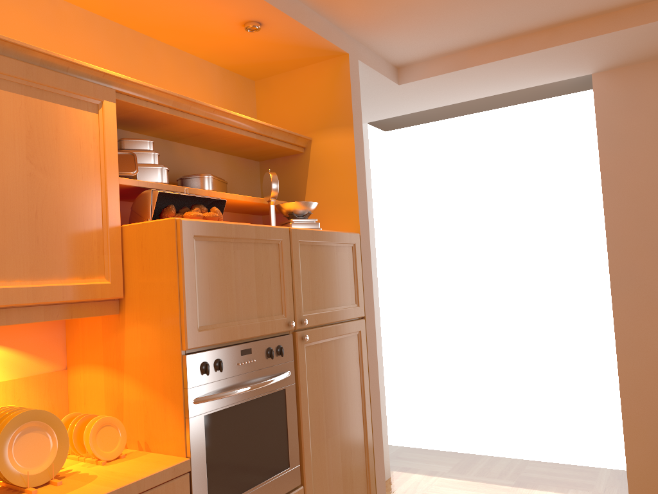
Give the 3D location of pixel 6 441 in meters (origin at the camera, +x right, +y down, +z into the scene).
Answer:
(-0.86, 0.52, 1.52)

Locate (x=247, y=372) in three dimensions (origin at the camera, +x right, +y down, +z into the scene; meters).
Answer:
(-0.29, 0.44, 2.00)

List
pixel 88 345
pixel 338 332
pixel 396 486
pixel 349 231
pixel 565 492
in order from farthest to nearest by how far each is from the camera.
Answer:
pixel 396 486, pixel 565 492, pixel 349 231, pixel 338 332, pixel 88 345

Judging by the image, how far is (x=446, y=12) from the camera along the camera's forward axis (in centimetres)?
269

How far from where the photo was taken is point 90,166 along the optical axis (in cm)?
185

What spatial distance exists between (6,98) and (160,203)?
617mm

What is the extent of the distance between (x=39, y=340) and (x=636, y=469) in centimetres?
316

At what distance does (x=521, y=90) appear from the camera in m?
3.94

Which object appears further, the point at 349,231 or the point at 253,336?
the point at 349,231

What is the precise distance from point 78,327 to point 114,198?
502mm

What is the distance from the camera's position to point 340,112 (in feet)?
9.45

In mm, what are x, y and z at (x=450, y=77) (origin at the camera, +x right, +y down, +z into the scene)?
(702, -981, 3303)

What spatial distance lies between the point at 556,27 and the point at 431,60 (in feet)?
2.22

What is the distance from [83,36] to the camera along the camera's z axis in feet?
7.35

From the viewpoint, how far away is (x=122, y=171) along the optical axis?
2.05m

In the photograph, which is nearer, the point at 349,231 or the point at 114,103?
the point at 114,103

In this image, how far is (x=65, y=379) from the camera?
2.05 m

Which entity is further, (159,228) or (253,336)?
(253,336)

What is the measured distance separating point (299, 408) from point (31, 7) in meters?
1.80

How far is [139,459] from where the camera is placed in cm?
176

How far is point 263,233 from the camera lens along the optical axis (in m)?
2.15

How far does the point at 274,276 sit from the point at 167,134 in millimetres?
825

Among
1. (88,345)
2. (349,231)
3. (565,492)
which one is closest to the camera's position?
(88,345)
